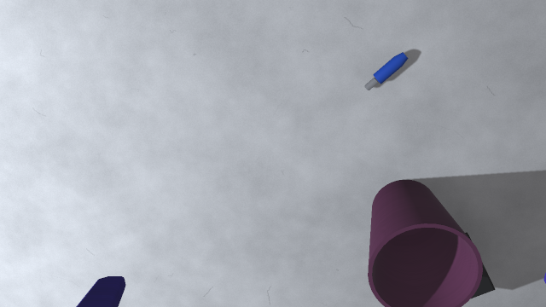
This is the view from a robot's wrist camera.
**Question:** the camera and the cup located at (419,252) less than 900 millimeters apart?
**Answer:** yes

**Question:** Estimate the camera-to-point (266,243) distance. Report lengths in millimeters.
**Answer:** I'd say 494 millimeters.

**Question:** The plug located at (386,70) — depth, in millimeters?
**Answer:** Its depth is about 417 millimeters.

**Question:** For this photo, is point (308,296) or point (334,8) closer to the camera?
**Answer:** Point (334,8) is closest.

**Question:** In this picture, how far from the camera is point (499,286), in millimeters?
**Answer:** Around 492 millimeters.

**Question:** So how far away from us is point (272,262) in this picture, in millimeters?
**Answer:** The depth is 501 millimeters.

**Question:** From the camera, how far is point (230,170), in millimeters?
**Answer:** The camera is 469 millimeters from point (230,170).

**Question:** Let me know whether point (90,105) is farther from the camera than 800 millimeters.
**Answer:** no

